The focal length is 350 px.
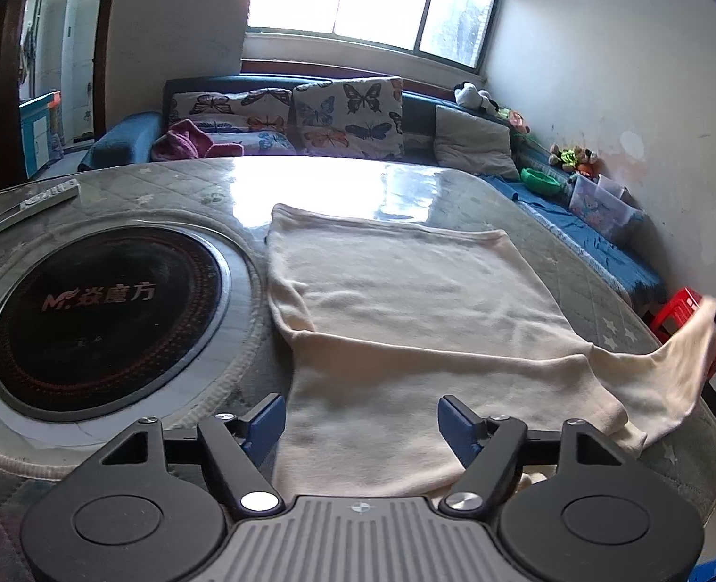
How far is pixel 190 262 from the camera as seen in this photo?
0.294 metres

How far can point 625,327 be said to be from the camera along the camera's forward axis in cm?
34.4

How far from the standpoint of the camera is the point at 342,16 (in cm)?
207.6

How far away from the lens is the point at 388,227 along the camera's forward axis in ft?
1.278

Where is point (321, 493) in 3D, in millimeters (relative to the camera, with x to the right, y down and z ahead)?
(-17, 93, 142)

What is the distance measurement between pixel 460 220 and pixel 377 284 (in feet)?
0.740

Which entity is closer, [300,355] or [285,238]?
[300,355]

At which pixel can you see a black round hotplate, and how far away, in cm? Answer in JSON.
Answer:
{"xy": [101, 315], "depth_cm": 22.3}

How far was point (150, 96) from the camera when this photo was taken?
142.6 centimetres

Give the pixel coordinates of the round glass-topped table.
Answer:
(313, 183)

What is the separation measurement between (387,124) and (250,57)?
1.158 meters

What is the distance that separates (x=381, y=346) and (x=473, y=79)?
10.600 ft

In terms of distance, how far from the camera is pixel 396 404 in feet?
0.650

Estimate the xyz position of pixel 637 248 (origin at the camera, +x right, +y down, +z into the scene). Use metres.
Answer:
(1.681, -0.295, 1.619)

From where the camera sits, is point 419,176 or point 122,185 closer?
point 122,185

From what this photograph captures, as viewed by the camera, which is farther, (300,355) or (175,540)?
(300,355)

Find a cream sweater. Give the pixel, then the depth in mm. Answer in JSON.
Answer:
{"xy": [407, 315], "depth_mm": 273}

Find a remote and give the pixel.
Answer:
(30, 206)

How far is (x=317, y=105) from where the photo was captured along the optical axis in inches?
64.36

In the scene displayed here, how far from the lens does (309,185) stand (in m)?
0.462

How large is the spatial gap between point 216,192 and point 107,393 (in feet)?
0.978
